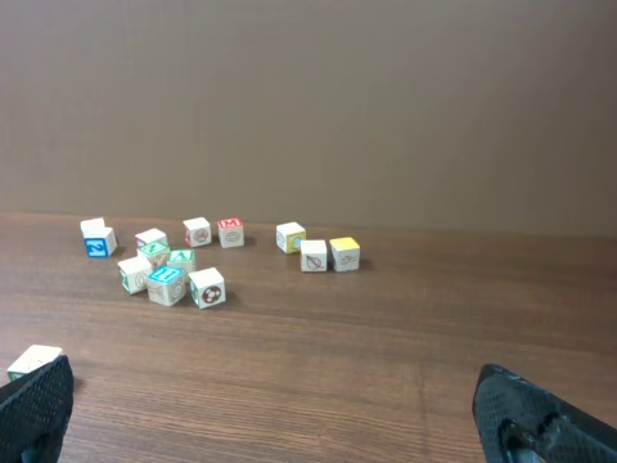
Query: Is the cat cube seen at (345, 245) at a distance of less than 0.8 meters from the tips of the gripper fingers?
Result: Yes
Query: Is the pale cube seen at (34, 354) at a distance of less than 0.25 meters from the tips of the gripper fingers?
Result: No
